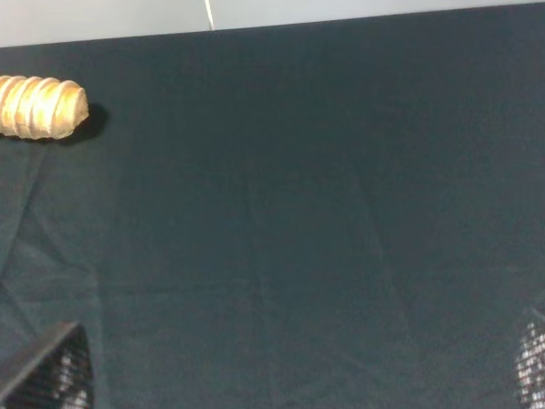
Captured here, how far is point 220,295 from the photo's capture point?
1.330ft

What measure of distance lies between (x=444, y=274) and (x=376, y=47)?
30.0cm

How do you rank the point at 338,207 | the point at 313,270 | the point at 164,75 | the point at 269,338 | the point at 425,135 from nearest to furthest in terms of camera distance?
the point at 269,338 < the point at 313,270 < the point at 338,207 < the point at 425,135 < the point at 164,75

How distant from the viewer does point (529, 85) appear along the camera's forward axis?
54.2 centimetres

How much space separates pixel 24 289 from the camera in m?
0.422

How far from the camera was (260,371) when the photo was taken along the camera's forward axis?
36.5cm

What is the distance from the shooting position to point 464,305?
0.386 meters

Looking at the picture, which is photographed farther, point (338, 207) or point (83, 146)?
point (83, 146)

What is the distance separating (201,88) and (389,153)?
212 millimetres

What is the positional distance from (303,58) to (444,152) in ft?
0.646

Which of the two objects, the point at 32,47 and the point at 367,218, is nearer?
the point at 367,218

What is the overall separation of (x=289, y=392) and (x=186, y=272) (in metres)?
0.122

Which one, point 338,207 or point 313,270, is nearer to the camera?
point 313,270

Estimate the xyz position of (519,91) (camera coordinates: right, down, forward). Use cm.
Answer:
(24.0, -10.9, 53.7)

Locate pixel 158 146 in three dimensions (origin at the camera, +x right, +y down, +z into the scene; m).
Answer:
(-0.108, -0.055, 0.520)

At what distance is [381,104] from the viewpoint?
1.767 ft

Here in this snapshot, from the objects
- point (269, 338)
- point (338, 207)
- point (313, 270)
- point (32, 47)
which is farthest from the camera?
point (32, 47)

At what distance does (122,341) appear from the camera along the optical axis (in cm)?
38.6

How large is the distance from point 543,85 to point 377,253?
0.879 ft

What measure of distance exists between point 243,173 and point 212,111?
0.313 ft

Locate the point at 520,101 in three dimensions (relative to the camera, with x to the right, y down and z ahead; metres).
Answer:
(0.236, -0.098, 0.526)

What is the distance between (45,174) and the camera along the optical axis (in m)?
0.504

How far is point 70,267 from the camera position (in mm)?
432
